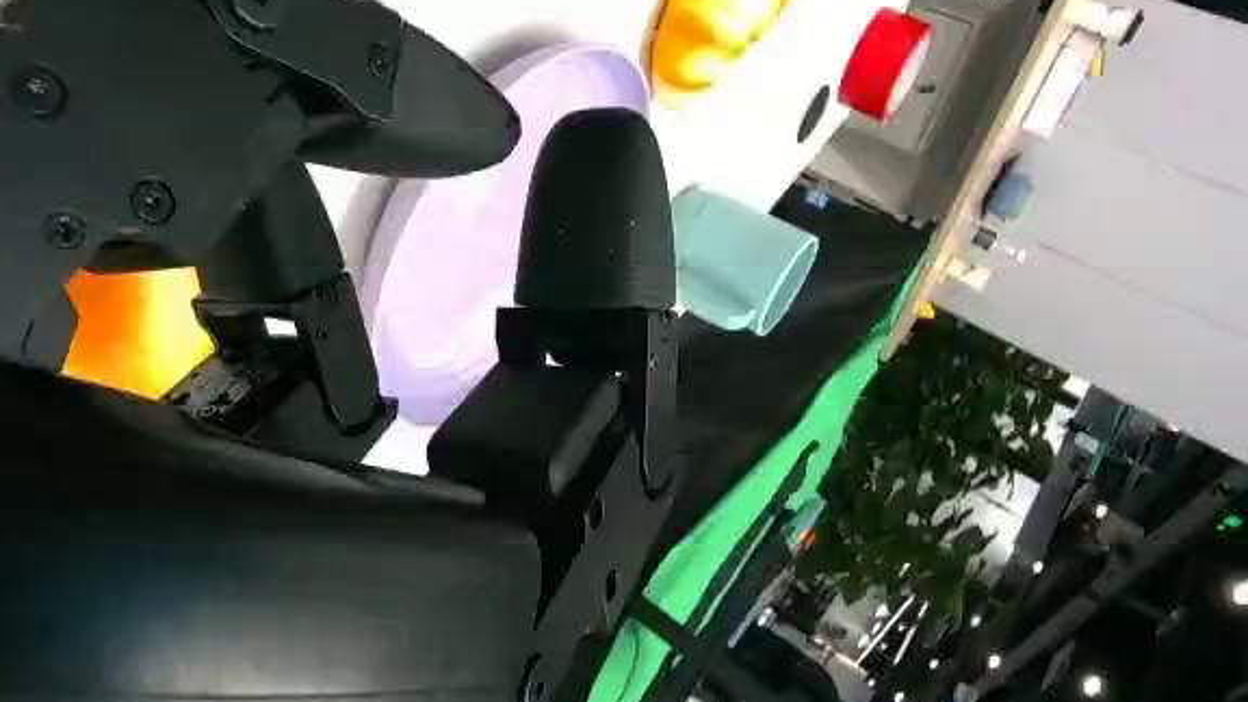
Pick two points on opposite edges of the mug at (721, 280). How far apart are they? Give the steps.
Real size ≈ 8.0 cm
Edges: (705, 319), (752, 212)
Apparent size = √((752 − 705)² + (319 − 212)²) = 117 px
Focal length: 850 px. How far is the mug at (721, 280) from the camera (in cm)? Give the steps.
Depth = focal length × real size ÷ apparent size = 850 × 8.0 ÷ 117 = 58.1 cm
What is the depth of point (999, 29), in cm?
181.8
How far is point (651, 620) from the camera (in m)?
0.871
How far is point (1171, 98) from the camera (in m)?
1.887
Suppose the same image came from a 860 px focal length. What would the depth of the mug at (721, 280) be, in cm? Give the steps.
Depth = focal length × real size ÷ apparent size = 860 × 8.0 ÷ 117 = 58.8 cm
